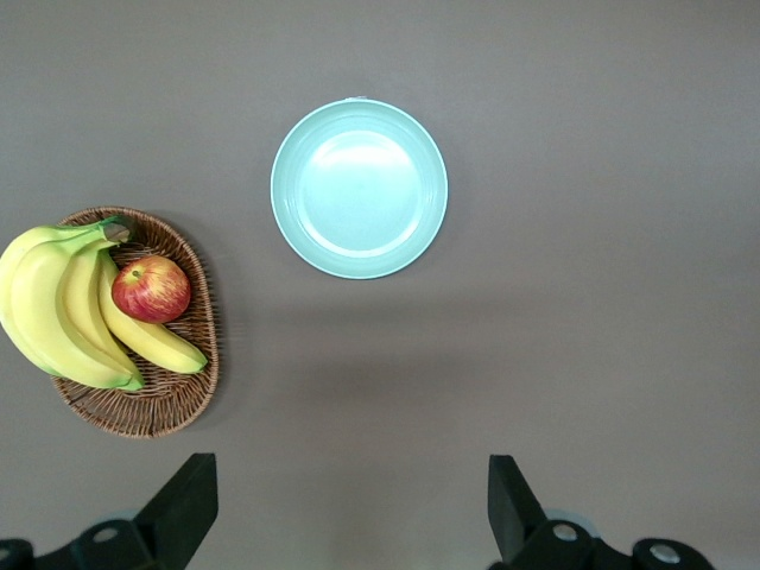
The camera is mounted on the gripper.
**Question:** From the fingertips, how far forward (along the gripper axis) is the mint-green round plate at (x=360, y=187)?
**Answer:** approximately 38.0 cm

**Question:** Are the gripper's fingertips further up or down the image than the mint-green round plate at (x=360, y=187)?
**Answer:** down

